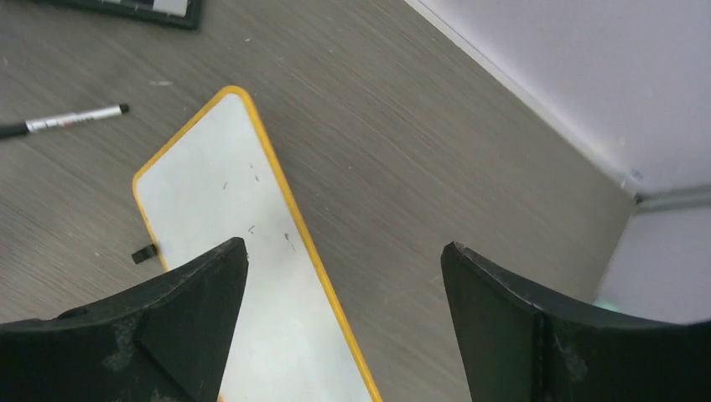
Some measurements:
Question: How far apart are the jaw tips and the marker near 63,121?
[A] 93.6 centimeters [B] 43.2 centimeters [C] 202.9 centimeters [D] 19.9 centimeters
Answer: [B]

